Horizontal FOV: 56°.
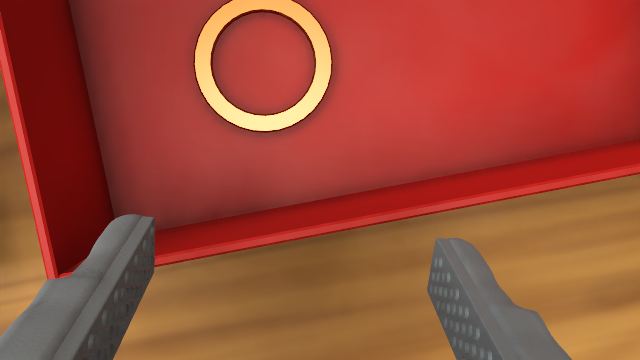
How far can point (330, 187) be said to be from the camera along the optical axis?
0.304m

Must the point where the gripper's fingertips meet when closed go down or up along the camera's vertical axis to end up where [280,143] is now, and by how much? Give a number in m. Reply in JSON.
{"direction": "up", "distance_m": 0.039}

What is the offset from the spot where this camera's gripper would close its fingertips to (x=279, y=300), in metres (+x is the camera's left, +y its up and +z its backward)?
(0.014, -0.042, -0.145)

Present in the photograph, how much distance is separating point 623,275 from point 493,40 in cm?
14.5

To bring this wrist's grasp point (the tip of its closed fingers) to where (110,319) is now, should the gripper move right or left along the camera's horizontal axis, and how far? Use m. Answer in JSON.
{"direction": "left", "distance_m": 0.036}

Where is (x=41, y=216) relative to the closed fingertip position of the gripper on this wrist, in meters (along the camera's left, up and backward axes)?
(0.092, 0.008, -0.046)

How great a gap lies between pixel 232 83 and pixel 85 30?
7.5 cm

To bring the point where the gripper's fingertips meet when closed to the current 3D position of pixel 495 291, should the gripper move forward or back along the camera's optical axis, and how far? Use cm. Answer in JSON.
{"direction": "back", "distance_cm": 2.9}

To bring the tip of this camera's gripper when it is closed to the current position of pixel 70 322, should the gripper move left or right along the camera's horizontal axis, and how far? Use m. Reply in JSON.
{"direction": "left", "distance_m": 0.039}

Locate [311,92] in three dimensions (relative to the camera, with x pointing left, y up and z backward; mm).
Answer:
(4, 43, -296)

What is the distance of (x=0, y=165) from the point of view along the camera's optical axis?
0.977 ft

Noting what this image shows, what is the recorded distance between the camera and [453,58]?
304mm

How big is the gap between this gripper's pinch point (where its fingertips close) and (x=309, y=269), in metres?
0.147

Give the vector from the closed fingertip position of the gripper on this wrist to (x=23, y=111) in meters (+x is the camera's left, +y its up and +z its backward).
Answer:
(0.098, 0.045, -0.045)

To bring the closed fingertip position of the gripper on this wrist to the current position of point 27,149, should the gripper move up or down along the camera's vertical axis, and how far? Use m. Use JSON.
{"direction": "up", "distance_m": 0.031}

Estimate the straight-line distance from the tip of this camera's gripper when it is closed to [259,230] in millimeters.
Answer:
68

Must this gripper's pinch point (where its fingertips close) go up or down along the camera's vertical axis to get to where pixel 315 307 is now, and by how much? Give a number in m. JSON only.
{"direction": "down", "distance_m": 0.046}

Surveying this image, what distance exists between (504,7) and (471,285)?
0.675ft

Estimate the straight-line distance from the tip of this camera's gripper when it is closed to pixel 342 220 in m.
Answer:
0.056

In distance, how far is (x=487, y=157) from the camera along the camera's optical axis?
0.308 m
